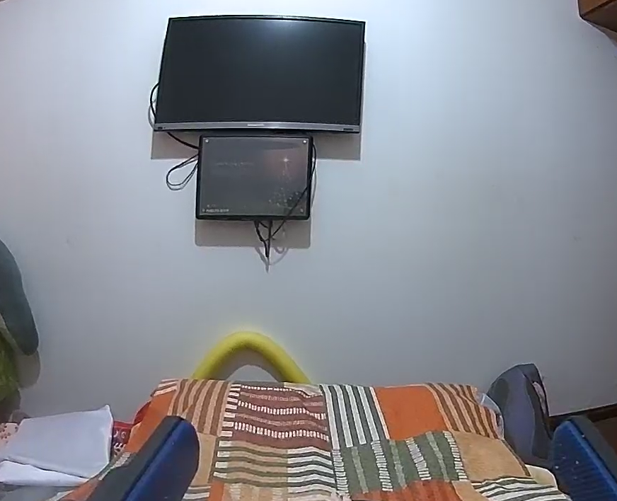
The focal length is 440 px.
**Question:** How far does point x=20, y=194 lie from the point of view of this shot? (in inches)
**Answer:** 57.3 inches

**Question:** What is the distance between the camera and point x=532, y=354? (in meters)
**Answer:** 1.687 meters

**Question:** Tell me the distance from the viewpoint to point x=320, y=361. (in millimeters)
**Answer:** 1609 millimeters

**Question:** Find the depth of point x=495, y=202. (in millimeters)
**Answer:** 1617 millimeters

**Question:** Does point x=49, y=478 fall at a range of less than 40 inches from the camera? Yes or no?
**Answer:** yes

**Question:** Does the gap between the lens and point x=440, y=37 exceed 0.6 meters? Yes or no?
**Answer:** yes

